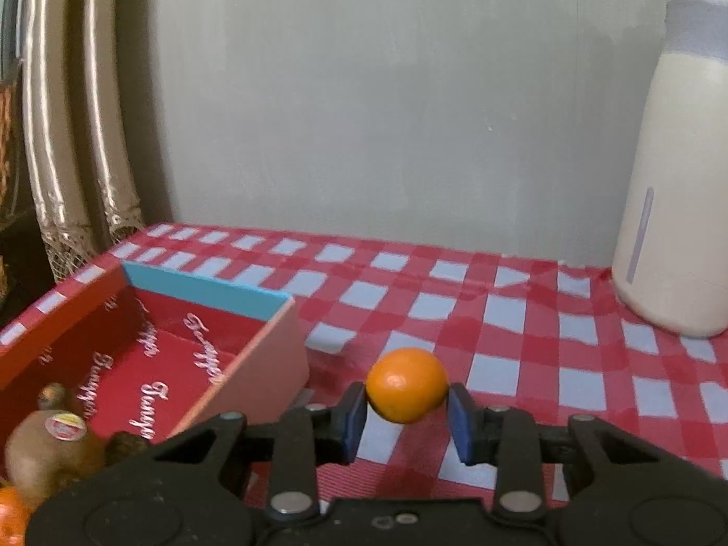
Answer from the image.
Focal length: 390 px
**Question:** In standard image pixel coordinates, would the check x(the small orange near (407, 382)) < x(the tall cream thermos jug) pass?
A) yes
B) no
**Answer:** A) yes

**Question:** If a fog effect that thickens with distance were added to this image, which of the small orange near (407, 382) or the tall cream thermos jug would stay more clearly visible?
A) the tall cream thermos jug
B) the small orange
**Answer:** B) the small orange

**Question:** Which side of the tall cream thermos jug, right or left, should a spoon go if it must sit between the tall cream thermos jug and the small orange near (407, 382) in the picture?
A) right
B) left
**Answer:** B) left

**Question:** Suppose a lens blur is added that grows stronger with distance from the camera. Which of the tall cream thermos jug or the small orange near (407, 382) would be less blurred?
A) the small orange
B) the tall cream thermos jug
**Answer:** A) the small orange

